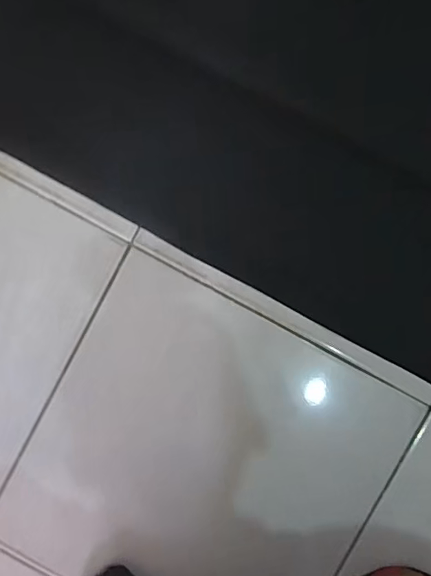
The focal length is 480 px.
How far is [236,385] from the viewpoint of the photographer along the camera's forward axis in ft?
1.79

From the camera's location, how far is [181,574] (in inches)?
20.41

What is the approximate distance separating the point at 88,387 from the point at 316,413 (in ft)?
0.89

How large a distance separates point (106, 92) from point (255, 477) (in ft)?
1.71

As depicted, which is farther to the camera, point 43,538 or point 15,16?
point 15,16

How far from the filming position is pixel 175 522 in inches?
20.89

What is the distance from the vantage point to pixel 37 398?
0.55m

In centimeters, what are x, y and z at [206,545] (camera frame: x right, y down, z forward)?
(-1.1, 30.4, 52.5)

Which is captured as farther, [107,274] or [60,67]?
[60,67]

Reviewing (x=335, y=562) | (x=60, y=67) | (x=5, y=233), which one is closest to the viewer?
(x=335, y=562)

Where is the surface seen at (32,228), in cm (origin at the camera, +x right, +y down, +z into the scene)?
(-21.5, -6.7, 57.4)

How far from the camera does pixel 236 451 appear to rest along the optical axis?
0.54 metres

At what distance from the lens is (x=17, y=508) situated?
53.5 cm

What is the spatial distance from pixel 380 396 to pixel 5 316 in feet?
1.49

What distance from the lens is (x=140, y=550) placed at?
20.78 inches

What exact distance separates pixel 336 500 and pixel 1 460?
0.40 metres

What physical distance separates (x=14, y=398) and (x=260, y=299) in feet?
1.03

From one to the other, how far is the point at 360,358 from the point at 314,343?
2.20 inches

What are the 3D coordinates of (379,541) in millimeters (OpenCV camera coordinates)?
(191, 295, 518)

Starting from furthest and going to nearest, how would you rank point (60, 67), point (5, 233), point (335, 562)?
point (60, 67)
point (5, 233)
point (335, 562)

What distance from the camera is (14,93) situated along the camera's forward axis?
613 mm

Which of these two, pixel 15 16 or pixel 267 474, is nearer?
pixel 267 474

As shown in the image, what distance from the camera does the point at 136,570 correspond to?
0.52 m
